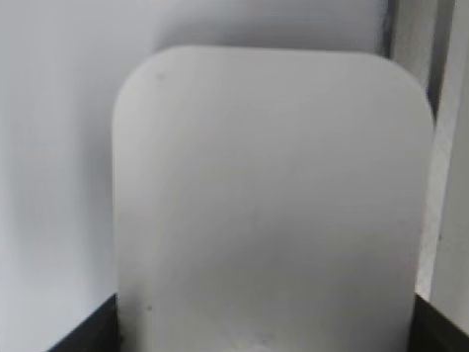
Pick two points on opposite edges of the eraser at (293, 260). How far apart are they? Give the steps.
Physical span ~ 5.9 cm
Opposite edges: (118, 260), (416, 260)
Span in the image = 416 - 118 = 298 px
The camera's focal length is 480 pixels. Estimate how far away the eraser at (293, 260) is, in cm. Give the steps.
Distance = focal length * physical span / span in the image = 480 * 5.9 / 298 = 9.5 cm
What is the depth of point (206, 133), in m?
0.091
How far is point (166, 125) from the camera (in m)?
0.091
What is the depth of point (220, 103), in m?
0.090
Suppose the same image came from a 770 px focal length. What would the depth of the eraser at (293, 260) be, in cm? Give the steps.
Distance = focal length * physical span / span in the image = 770 * 5.9 / 298 = 15.2 cm
